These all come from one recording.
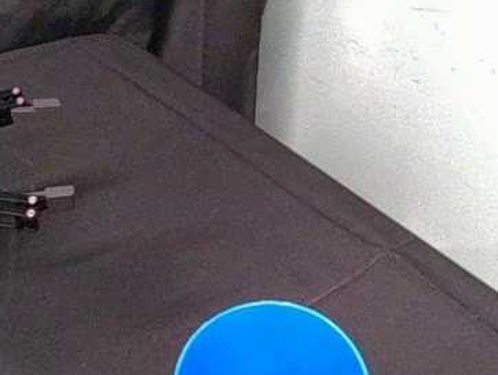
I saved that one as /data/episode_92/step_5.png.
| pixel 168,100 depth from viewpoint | 67.0 centimeters |
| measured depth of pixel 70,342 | 37.5 centimeters |
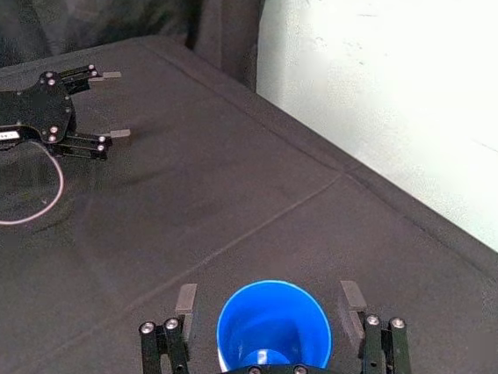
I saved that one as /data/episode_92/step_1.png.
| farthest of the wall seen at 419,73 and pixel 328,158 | the wall seen at 419,73 |
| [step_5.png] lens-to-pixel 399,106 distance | 79.3 centimeters |
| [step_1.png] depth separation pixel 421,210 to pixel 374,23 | 24.9 centimeters |
